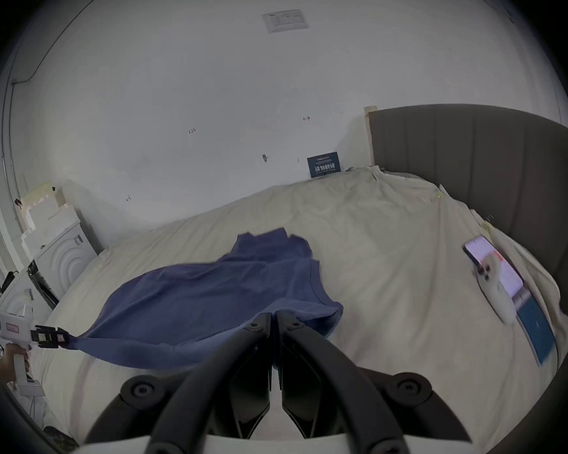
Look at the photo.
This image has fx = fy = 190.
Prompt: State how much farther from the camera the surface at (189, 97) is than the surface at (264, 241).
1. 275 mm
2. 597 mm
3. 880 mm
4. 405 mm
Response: 1

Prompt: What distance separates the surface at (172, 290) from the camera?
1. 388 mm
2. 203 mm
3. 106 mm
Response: 1

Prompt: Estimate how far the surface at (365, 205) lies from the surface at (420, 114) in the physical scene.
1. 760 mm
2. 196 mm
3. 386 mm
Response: 3

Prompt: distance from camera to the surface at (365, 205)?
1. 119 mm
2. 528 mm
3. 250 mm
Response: 2

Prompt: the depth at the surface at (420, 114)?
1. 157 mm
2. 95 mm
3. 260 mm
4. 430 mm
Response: 4

